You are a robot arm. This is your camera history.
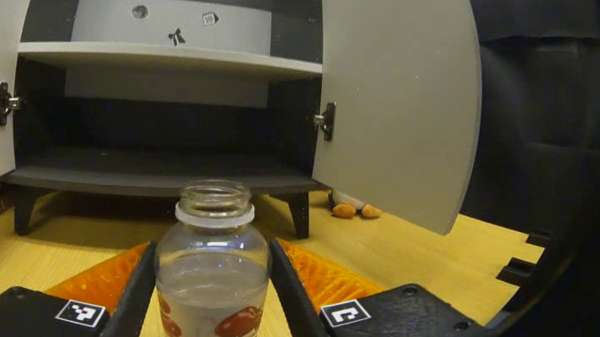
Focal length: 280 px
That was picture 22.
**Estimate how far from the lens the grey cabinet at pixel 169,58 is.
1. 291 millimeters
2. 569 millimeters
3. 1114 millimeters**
1

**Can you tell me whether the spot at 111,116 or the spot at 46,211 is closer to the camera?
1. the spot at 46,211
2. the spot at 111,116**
1

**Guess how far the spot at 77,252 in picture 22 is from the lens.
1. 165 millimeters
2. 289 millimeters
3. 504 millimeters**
2

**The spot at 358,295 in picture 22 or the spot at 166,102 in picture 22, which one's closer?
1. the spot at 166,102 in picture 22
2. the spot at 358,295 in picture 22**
2

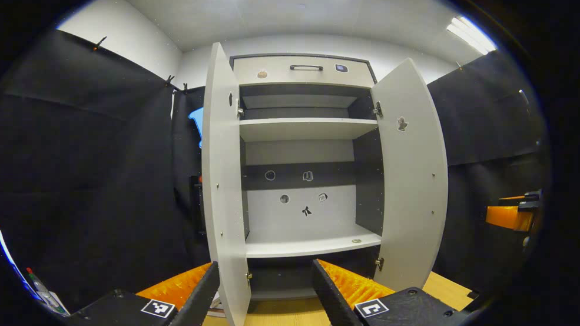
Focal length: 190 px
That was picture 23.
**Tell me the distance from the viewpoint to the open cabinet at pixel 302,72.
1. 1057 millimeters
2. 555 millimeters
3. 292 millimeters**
2

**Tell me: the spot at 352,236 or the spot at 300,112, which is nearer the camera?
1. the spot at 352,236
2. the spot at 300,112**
1

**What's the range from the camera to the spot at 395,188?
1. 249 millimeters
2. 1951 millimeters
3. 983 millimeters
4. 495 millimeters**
4

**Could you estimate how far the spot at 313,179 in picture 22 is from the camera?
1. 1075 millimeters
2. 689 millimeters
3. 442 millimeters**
3

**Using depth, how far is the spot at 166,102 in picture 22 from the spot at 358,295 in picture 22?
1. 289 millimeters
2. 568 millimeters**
2

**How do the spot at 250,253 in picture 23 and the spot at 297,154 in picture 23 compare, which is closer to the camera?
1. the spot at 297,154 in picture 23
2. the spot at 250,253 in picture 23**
2

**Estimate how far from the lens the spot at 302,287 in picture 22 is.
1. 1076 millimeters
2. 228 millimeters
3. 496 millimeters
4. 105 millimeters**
4

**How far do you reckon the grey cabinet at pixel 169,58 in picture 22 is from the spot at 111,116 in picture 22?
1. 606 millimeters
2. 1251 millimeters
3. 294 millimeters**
3

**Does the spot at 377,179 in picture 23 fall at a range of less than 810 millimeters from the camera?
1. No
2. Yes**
2

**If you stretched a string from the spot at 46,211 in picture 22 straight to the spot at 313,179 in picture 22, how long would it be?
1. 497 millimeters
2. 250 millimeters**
1

